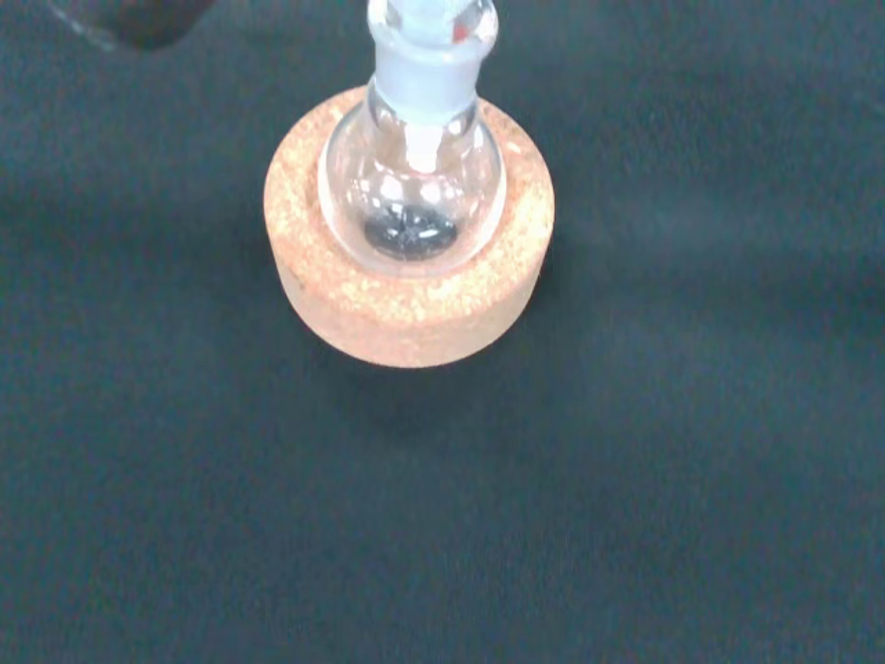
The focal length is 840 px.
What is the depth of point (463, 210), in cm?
22.1
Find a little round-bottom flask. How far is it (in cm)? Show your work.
Position in the image: (412, 179)
Opposite edges: (329, 139), (494, 139)
Size in pixels = 494 − 329 = 165 px
Real size ≈ 4.3 cm
Depth = focal length × real size / size in pixels = 840 × 4.3 / 165 = 21.9 cm
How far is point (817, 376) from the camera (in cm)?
24.7
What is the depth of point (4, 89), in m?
0.269
